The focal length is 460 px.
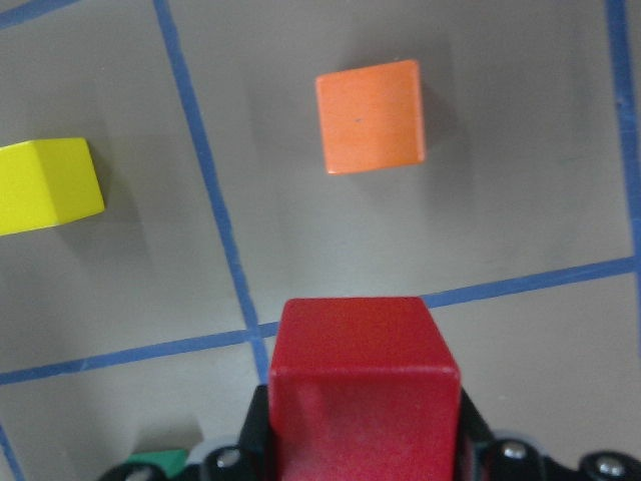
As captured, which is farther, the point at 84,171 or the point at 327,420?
the point at 84,171

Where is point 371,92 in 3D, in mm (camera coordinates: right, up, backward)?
(22, 71, -226)

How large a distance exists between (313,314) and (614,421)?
0.855 feet

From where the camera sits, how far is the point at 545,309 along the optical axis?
11.34 inches

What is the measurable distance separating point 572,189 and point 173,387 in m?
0.300

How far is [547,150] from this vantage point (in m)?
0.266

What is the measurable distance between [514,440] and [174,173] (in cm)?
25.4

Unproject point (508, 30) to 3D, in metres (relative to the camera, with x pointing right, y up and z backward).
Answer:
(0.100, 0.114, -0.253)

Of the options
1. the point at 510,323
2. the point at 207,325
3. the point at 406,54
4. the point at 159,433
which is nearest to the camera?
the point at 406,54

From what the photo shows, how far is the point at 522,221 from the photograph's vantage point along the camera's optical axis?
27.7 cm

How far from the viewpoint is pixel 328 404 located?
0.121 m

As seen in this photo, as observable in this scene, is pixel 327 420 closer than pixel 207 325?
Yes

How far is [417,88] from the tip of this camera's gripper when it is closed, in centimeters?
15.0

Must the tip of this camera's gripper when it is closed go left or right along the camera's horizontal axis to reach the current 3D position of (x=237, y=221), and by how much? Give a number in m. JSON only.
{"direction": "left", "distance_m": 0.069}

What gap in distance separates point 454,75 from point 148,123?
0.190 m

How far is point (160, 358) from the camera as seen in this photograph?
0.338m

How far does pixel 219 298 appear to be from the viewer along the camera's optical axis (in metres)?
0.319

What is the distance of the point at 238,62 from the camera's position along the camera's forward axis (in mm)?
278

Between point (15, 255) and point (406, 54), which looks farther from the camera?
point (15, 255)

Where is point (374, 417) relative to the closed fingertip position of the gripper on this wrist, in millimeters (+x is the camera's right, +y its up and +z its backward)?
(2, 13, 38)

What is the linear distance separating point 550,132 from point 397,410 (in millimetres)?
208

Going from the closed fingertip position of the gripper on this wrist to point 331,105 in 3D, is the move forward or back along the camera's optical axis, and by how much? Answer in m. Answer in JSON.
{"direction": "forward", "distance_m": 0.071}

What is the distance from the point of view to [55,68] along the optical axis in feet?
0.970

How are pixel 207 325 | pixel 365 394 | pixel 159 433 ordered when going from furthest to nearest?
1. pixel 159 433
2. pixel 207 325
3. pixel 365 394

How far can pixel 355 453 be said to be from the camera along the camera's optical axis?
12.5 cm

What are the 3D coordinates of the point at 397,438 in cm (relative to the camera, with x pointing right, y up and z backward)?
(1.9, -5.3, -12.3)

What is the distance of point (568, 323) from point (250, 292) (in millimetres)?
204
